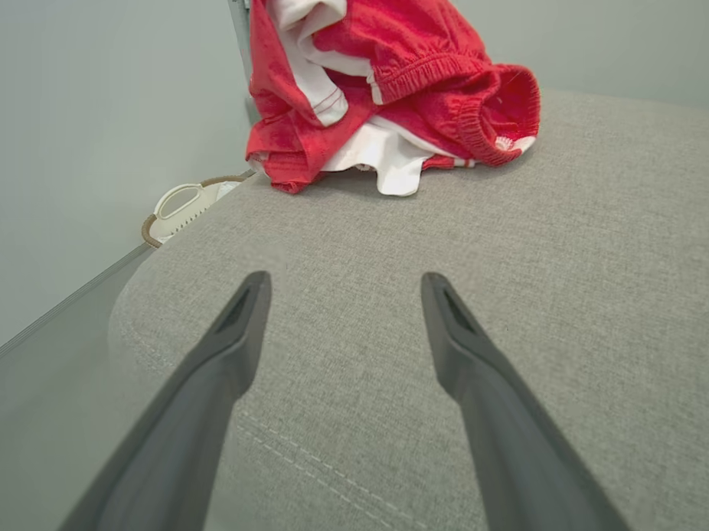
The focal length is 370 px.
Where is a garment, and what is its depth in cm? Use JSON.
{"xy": [377, 81], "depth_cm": 25.7}
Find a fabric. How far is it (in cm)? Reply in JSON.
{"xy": [632, 261], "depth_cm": 20.7}
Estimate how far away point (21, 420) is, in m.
0.47
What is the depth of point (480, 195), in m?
0.27
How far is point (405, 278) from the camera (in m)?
0.22
